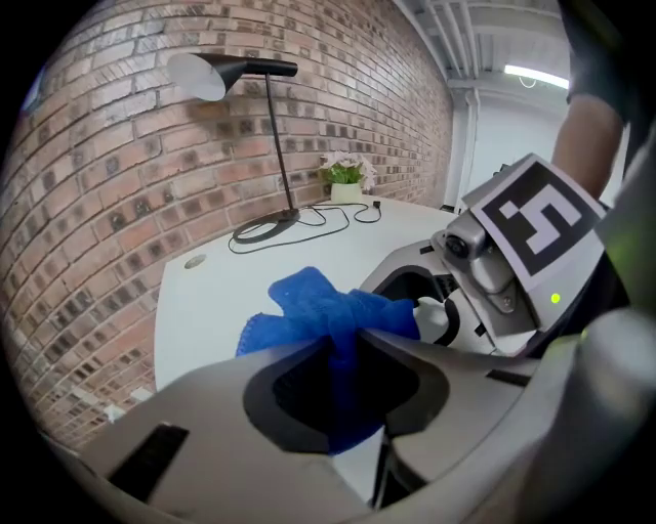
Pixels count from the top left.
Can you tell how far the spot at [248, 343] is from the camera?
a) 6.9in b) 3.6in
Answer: b
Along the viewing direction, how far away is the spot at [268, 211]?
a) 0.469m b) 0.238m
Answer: a
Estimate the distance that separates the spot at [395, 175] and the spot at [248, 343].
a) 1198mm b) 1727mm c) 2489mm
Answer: a
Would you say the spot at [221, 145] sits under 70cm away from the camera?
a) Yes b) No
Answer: a
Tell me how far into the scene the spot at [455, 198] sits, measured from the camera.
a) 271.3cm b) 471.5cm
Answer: a
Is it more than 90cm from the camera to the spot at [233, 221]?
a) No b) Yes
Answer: a
